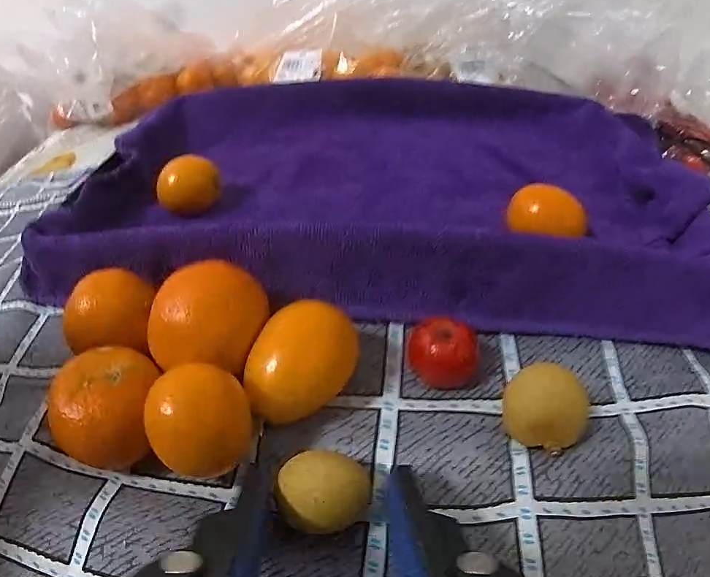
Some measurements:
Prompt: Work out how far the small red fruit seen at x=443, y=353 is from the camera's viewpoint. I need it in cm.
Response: It's about 13.9 centimeters away.

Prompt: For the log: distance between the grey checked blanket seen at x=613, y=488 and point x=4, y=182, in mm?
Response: About 516 millimeters apart.

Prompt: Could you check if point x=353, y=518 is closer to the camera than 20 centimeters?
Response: yes

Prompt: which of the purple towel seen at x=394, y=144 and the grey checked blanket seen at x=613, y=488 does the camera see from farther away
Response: The purple towel is further.

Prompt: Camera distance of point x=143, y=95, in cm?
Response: Estimated at 40.1 centimeters.

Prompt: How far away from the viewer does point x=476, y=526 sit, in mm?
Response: 106 millimeters, roughly.

